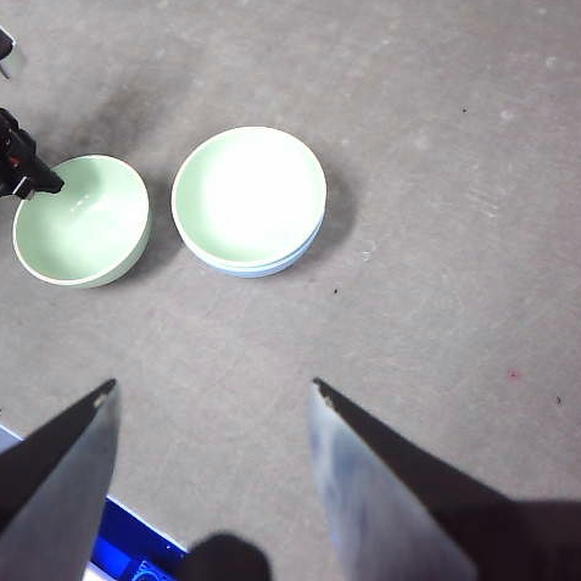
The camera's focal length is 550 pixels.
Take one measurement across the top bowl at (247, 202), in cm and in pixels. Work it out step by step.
True span ~ 13.7 cm
Edge pixels: (172, 197), (325, 197)
Span in pixels = 325 - 172 = 153 px
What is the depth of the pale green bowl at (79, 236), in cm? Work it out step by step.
True span ~ 13.4 cm
Edge pixels: (15, 221), (150, 221)
Span in pixels = 150 - 15 = 135 px
Depth = focal length * true span / span in pixels = 550 * 13.4 / 135 = 54.6 cm
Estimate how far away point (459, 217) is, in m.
0.508
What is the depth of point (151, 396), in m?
0.491
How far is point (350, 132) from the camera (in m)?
0.565
